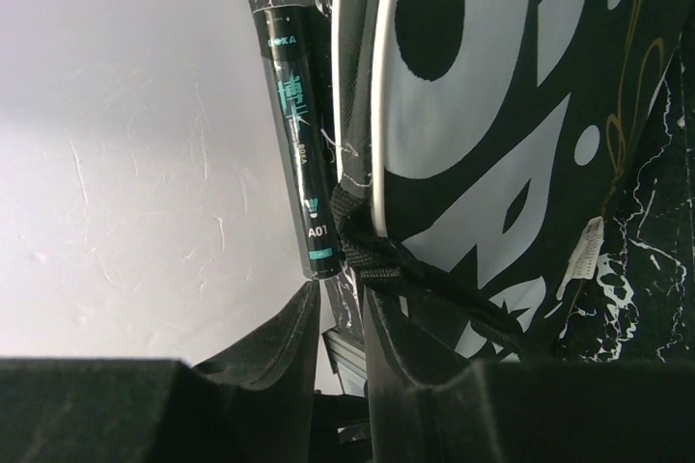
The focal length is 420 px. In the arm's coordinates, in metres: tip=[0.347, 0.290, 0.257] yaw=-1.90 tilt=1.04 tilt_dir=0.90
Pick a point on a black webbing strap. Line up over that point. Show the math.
Black webbing strap: at (398, 275)
Going straight down, the gripper lands at: (502, 227)
Gap right in the image ≈ 0.012 m (as if seen from straight overhead; perspective puts the point's pixel left of the landing spot)
Gap up in the image ≈ 0.009 m (as if seen from straight overhead; perspective puts the point's pixel below the landing spot)
Image right, in the arm's axes = (cos(yaw), sin(yaw)) = (cos(-1.90), sin(-1.90)) = (-0.323, -0.946)
Image up, in the arm's axes = (-sin(yaw), cos(yaw)) = (0.946, -0.323)
Move = gap right × image right + gap up × image up = 0.012 × (-0.323, -0.946) + 0.009 × (0.946, -0.323) = (0.005, -0.014) m
Target = tip + move = (0.347, 0.290) + (0.005, -0.014) = (0.352, 0.276) m
Length of the move = √(0.005² + (-0.014)²) = 0.015 m
Lined up to begin with (within 0.02 m)? 0.015 < 0.02, so yes
